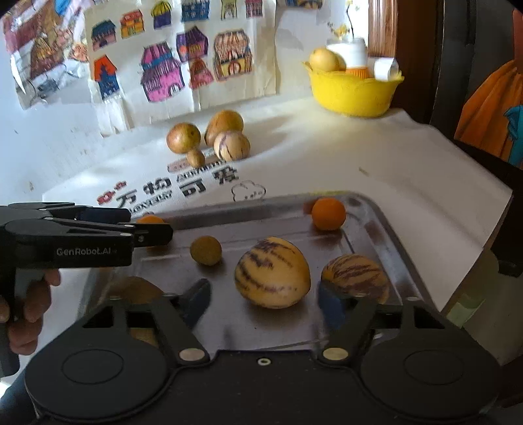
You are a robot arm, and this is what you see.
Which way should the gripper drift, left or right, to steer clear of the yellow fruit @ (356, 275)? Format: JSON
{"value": "left"}
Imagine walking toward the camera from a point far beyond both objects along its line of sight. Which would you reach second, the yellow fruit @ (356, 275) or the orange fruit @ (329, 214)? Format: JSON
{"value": "the yellow fruit"}
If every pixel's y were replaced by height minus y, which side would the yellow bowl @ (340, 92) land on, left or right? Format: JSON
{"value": "right"}
